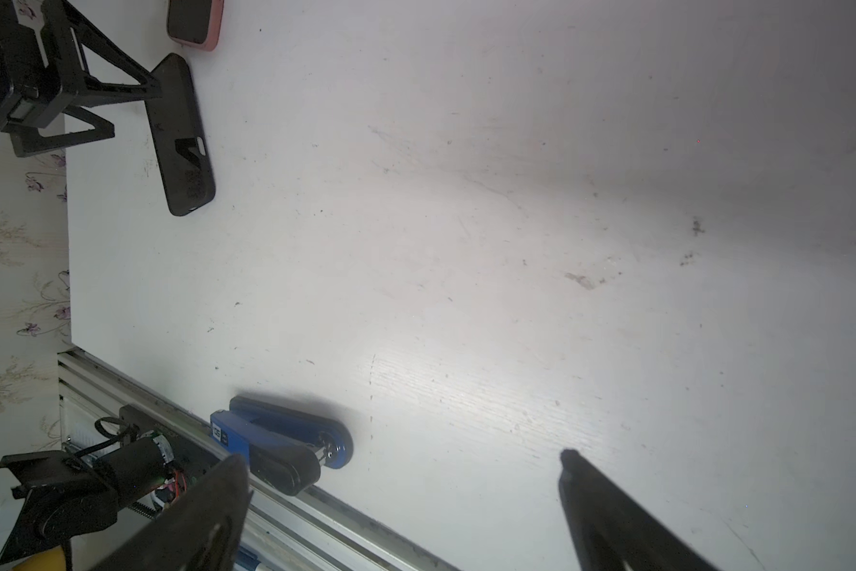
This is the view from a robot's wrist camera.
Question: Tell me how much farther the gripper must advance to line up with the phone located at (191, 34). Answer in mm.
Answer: Roughly 342 mm

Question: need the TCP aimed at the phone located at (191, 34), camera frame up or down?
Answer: Up

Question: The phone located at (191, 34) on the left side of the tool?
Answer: Yes

